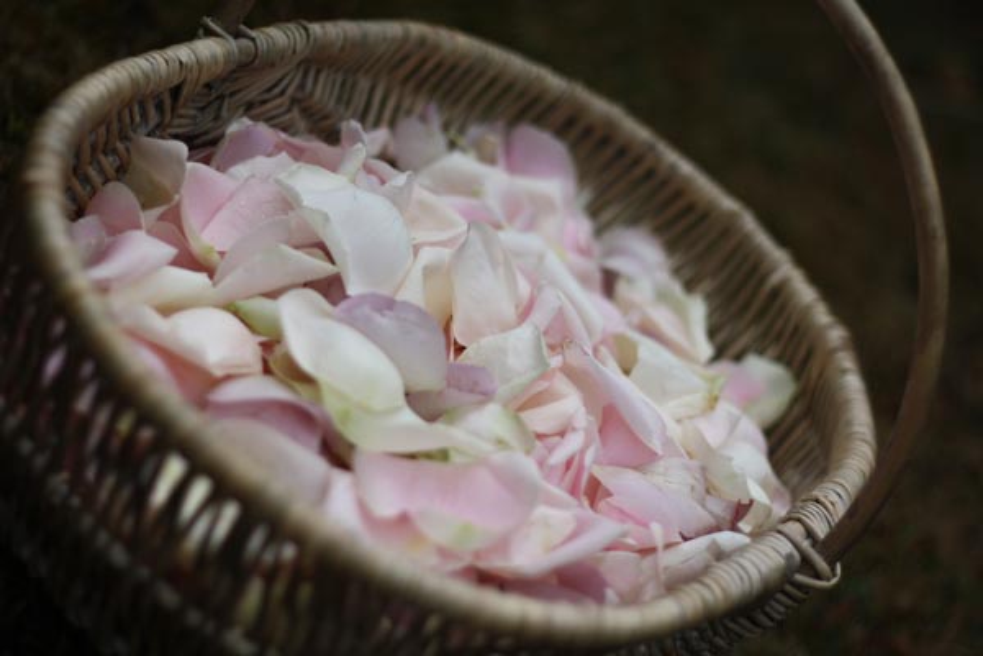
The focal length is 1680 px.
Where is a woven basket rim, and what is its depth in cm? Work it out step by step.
Location: (312, 527)
Edges: (36, 133), (783, 579)
Apparent size = √((783 − 36)² + (579 − 133)²) = 870 px
Real size ≈ 25.3 cm
Depth = focal length × real size ÷ apparent size = 1680 × 25.3 ÷ 870 = 48.9 cm
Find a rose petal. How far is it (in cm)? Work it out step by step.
Location: (451, 496)
Edges: (356, 486), (534, 504)
Apparent size = √((534 − 356)² + (504 − 486)²) = 179 px
Real size ≈ 5.4 cm
Depth = focal length × real size ÷ apparent size = 1680 × 5.4 ÷ 179 = 50.7 cm
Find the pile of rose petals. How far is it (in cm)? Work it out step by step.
Location: (444, 351)
Edges: (105, 189), (779, 514)
Apparent size = √((779 − 105)² + (514 − 189)²) = 748 px
Real size ≈ 25.3 cm
Depth = focal length × real size ÷ apparent size = 1680 × 25.3 ÷ 748 = 56.8 cm
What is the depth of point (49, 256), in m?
0.474
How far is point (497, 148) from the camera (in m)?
0.750
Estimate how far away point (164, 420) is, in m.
0.460
